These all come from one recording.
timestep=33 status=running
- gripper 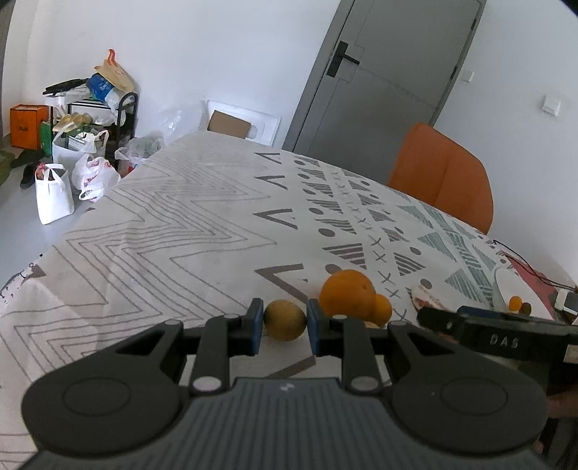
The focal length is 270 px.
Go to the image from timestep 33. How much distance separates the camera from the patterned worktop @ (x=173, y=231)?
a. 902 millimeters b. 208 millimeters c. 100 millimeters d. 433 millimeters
b
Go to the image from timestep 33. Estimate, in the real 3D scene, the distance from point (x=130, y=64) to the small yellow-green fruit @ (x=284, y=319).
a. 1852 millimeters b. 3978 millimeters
a
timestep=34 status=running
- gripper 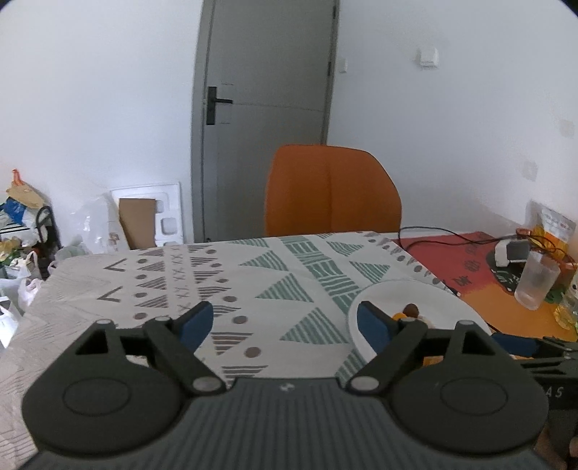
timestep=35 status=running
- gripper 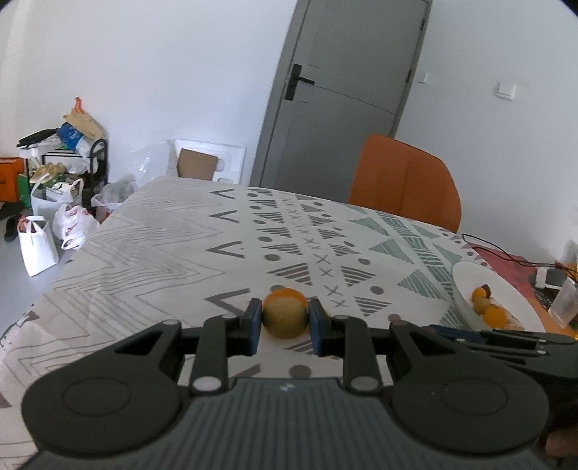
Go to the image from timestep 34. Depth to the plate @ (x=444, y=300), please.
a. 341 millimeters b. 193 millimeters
a
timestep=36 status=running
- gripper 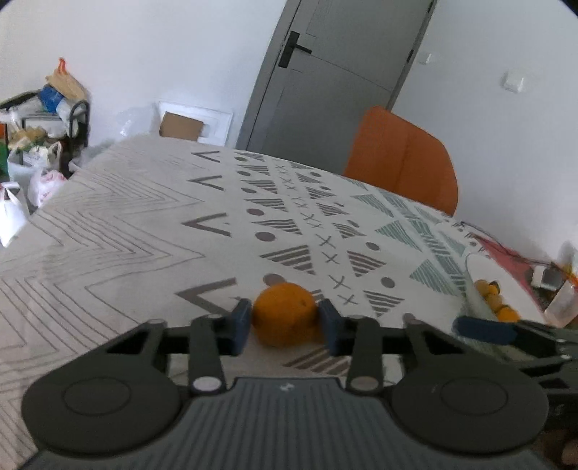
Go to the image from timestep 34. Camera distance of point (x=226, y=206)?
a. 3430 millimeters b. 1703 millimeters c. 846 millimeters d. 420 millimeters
b
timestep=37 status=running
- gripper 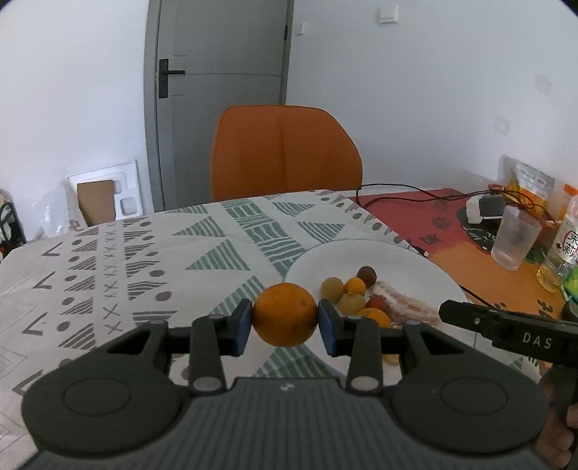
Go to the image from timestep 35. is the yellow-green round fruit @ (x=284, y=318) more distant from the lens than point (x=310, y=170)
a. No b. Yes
a
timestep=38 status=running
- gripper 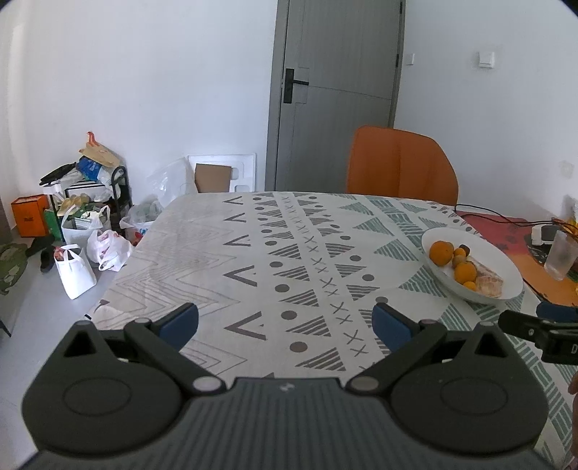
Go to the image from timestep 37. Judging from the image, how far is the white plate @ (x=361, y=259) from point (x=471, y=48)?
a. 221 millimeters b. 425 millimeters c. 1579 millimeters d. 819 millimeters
d
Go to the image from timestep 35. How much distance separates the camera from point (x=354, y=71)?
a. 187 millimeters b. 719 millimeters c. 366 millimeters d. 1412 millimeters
d
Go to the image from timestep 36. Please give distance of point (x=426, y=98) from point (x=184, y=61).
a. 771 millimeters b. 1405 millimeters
b
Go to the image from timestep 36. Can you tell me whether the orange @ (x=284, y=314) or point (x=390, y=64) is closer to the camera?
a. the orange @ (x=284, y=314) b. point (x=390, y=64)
a
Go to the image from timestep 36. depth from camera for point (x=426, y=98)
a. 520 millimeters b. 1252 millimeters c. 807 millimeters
b
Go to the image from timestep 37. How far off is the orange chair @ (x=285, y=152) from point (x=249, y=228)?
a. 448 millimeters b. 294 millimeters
a
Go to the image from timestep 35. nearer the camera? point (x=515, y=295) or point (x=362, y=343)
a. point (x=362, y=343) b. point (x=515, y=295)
a
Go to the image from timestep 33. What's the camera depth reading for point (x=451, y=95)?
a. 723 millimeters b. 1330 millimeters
b
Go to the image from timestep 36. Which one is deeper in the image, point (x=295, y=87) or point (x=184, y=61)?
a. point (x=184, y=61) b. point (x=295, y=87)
b
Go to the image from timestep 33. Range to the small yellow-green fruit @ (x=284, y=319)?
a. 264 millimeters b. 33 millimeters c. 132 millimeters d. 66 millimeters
c
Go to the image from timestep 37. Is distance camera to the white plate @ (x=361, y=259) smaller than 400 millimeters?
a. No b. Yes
b
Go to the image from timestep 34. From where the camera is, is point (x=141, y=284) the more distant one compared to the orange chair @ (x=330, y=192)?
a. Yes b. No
b
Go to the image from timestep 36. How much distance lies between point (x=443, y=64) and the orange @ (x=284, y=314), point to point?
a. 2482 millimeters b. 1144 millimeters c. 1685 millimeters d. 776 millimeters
c
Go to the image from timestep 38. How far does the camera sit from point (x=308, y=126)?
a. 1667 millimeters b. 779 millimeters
a
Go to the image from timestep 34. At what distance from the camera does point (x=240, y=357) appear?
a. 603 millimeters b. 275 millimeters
b
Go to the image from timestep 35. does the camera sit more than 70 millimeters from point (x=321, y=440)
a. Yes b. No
b
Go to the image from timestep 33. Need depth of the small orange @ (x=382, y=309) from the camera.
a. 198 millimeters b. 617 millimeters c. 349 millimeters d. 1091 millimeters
a
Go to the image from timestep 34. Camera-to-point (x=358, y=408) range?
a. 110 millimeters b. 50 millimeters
b
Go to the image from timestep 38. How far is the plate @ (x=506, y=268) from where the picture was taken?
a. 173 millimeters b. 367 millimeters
b
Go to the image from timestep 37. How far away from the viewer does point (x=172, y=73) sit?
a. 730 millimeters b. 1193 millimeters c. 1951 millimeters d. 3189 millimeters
b
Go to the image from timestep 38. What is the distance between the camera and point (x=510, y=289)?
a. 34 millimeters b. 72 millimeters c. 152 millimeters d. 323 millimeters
d
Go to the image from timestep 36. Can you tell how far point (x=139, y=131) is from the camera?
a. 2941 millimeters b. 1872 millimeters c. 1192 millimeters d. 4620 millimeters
c
